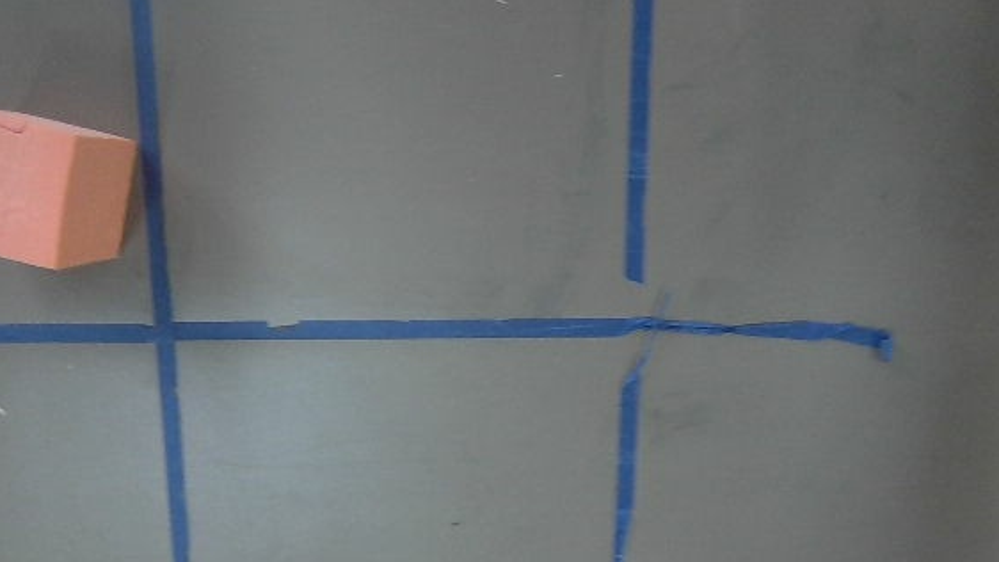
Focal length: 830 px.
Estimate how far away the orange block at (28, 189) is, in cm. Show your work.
Real span ~ 6.2 cm
Edge pixels: (18, 260), (39, 117)
Apparent span = sqrt((39 - 18)**2 + (260 - 117)**2) = 145 px
Depth = focal length * real span / apparent span = 830 * 6.2 / 145 = 35.5 cm
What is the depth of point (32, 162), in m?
0.354
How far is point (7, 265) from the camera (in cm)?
42.5
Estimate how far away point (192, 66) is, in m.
0.402
